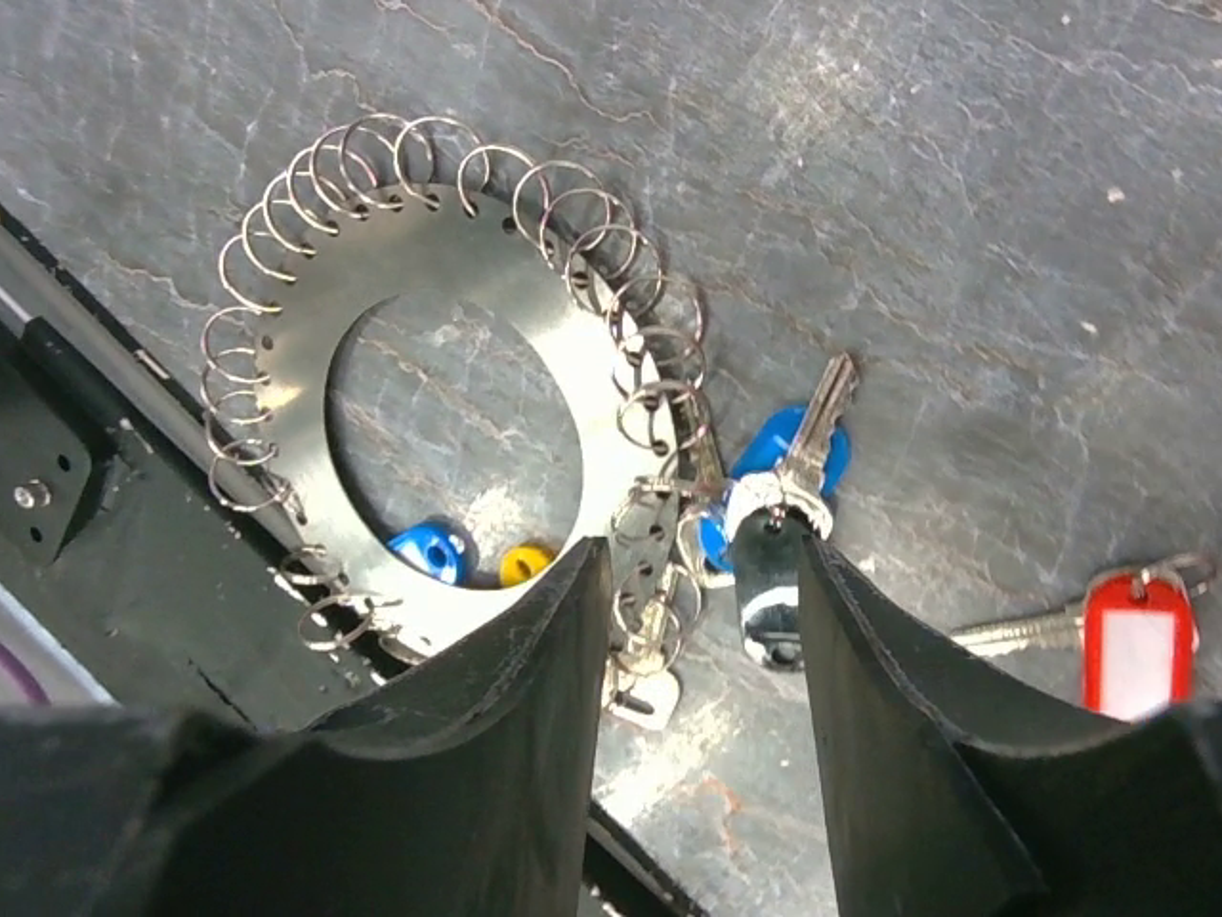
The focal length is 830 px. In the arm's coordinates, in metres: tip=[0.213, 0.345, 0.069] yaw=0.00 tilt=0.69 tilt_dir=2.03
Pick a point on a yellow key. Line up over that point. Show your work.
Yellow key: pixel (524, 558)
Where the gripper would land: (778, 478)
Error right in the image ≈ -0.075 m
Error up in the image ≈ -0.032 m
Image right, in the arm's axes = (cos(yaw), sin(yaw)) = (cos(0.00), sin(0.00)) = (1.000, 0.000)
Image up, in the arm's axes = (-sin(yaw), cos(yaw)) = (0.000, 1.000)
Move = error right × image right + error up × image up = -0.075 × (1.000, 0.000) + (-0.032) × (0.000, 1.000) = (-0.075, -0.032) m
Goal = tip + move = (0.213, 0.345) + (-0.075, -0.032) = (0.138, 0.313) m
Length of the move = √((-0.075)² + (-0.032)²) = 0.082 m
Lined up before the move (within 0.02 m)? 0.082 ≥ 0.02, so no
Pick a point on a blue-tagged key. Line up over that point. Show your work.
Blue-tagged key: pixel (428, 545)
Where the gripper would land: (778, 478)
Error right in the image ≈ -0.108 m
Error up in the image ≈ -0.032 m
Image right, in the arm's axes = (cos(yaw), sin(yaw)) = (cos(0.00), sin(0.00)) = (1.000, 0.000)
Image up, in the arm's axes = (-sin(yaw), cos(yaw)) = (0.000, 1.000)
Move = error right × image right + error up × image up = -0.108 × (1.000, 0.000) + (-0.032) × (0.000, 1.000) = (-0.108, -0.032) m
Goal = tip + move = (0.213, 0.345) + (-0.108, -0.032) = (0.105, 0.313) m
Length of the move = √((-0.108)² + (-0.032)²) = 0.113 m
Lined up before the move (within 0.02 m)? 0.113 ≥ 0.02, so no
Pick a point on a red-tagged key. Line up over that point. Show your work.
Red-tagged key: pixel (1137, 612)
Where the gripper would land: (778, 478)
Error right in the image ≈ 0.080 m
Error up in the image ≈ -0.023 m
Image right, in the arm's axes = (cos(yaw), sin(yaw)) = (cos(0.00), sin(0.00)) = (1.000, 0.000)
Image up, in the arm's axes = (-sin(yaw), cos(yaw)) = (0.000, 1.000)
Move = error right × image right + error up × image up = 0.080 × (1.000, 0.000) + (-0.023) × (0.000, 1.000) = (0.080, -0.023) m
Goal = tip + move = (0.213, 0.345) + (0.080, -0.023) = (0.293, 0.322) m
Length of the move = √(0.080² + (-0.023)²) = 0.083 m
Lined up before the move (within 0.02 m)? 0.083 ≥ 0.02, so no
